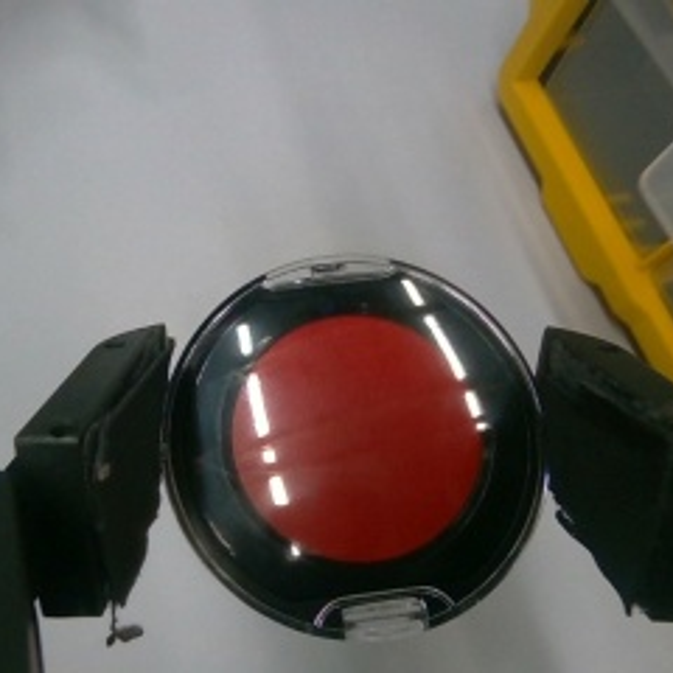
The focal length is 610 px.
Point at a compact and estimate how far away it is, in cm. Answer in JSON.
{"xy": [357, 444], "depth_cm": 8.2}
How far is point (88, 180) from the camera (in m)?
0.289
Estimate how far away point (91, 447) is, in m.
0.064
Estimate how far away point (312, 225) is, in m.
0.298
